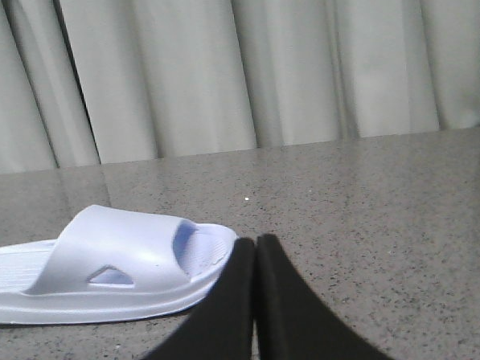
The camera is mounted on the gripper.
<question>Is the slipper at x=119, y=265 positioned to the left or right of the gripper in this frame?
A) left B) right</question>
<answer>A</answer>
<question>Would moving the gripper 20 centimetres in its pointing direction leave it still before the slipper at x=119, y=265?
A) Yes B) No</question>
<answer>B</answer>
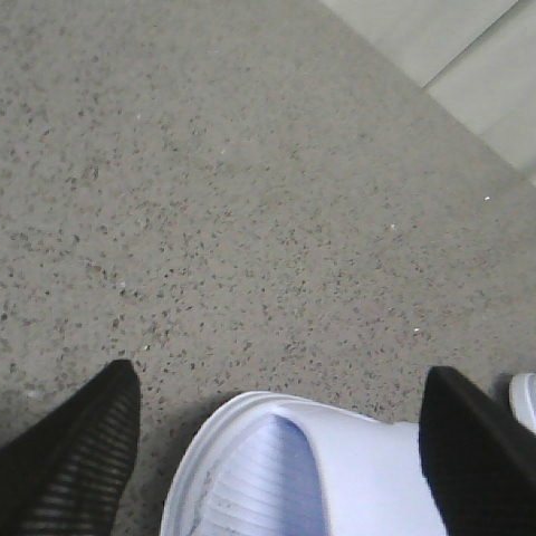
<question>Would moving the gripper 4.8 centimetres in its pointing direction leave it still before the slipper at x=277, y=463?
A) No B) Yes</question>
<answer>B</answer>
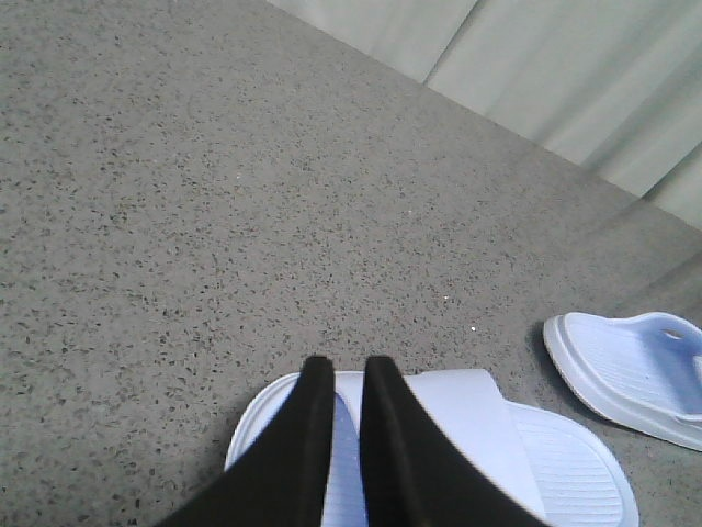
<question>Would moving the gripper 60 centimetres in its pointing direction leave it still before the slipper at x=632, y=368?
A) No B) Yes</question>
<answer>A</answer>
